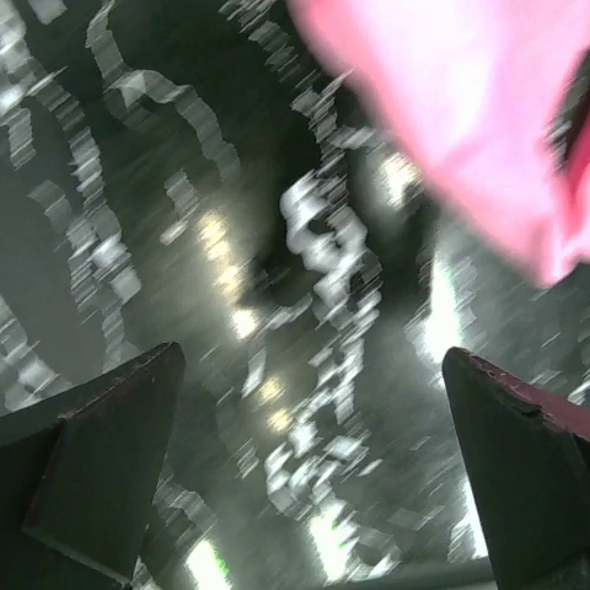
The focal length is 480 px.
jaw tips to the pink cloth @ column 466, row 79 forward along the gripper's pointing direction	8.4 cm.
lateral correction for the pink cloth @ column 466, row 79	Right.
